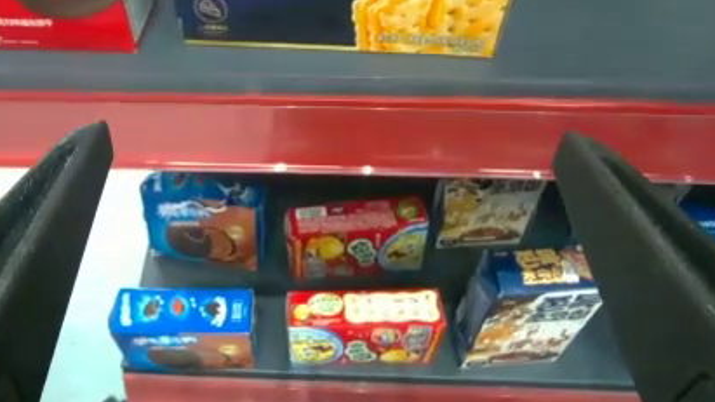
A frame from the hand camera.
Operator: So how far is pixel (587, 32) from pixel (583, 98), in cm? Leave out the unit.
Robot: 4.7
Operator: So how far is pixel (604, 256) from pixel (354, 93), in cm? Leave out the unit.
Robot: 19.0
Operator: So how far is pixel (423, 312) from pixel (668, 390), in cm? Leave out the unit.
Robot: 47.8
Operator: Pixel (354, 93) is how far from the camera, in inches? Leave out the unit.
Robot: 11.2
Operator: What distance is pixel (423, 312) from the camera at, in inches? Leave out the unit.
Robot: 22.2
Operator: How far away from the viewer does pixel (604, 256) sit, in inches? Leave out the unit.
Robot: 4.3
